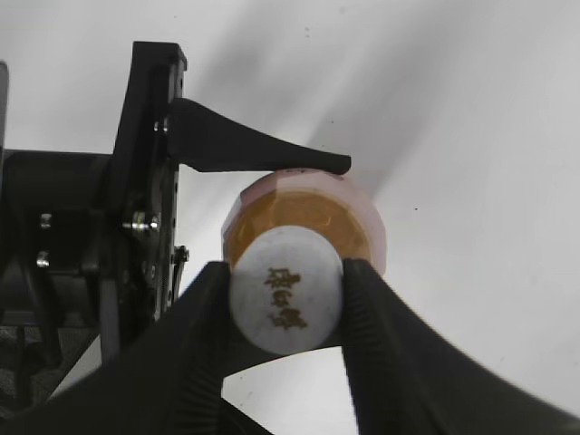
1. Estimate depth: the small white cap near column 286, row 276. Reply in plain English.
I'd estimate 10.9 cm.
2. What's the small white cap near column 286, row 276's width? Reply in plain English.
Looks like 2.7 cm.
